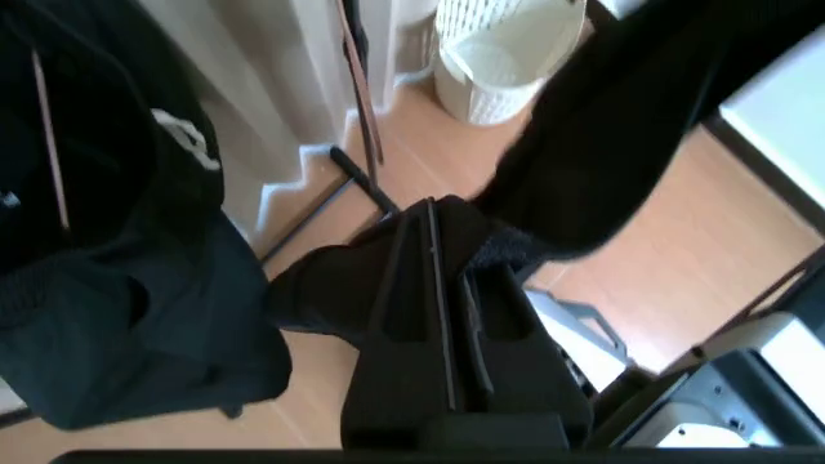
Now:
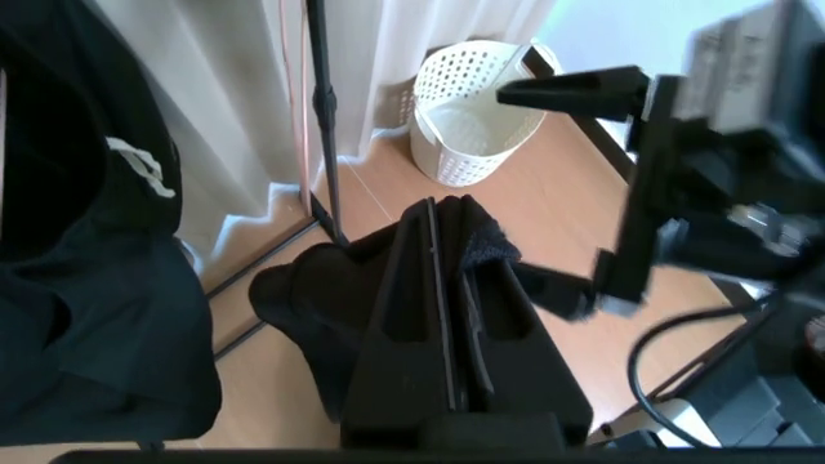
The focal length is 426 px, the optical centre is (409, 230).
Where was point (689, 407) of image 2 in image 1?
[793, 320]
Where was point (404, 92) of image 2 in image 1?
[424, 30]
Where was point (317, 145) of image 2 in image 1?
[344, 99]
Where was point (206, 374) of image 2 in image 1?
[273, 341]
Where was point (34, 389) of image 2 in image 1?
[129, 368]
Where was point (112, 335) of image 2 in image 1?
[186, 311]
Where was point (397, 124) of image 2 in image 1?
[420, 67]
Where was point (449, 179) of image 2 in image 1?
[480, 119]
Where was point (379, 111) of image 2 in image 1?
[400, 55]
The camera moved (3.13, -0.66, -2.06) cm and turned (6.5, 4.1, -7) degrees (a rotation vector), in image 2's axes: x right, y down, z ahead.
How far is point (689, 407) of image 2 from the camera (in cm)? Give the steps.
Same point in image 1: (793, 320)
Lens distortion: small
With the camera's turn undone = (793, 320) rotated by (-6.5, -4.1, 7) degrees = (737, 409)
Disparity in x = 737 - 689 = 48 px
Pixels from centre = 737 - 409 = 328 px
Depth = (focal length · move right - pixels from centre · move ahead) / disparity = (426 · 3.13 - 328 · (-2.06)) / 48 = (1333.38 - (-675.68)) / 48 = 2009.06 / 48 = 41.9 cm
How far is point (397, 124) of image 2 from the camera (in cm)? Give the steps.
Same point in image 1: (420, 67)
Lens distortion: small
With the camera's turn undone = (420, 67) rotated by (-6.5, -4.1, 7) degrees = (406, 121)
Disparity in x = 406 - 397 = 9 px, too small to triangulate
Depth by eye ≈ 148.2 cm
